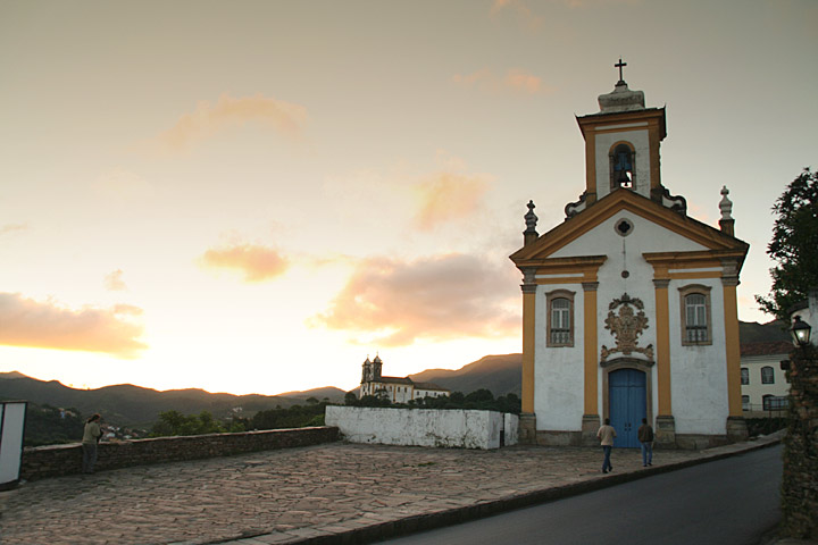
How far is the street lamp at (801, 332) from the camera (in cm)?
745.7
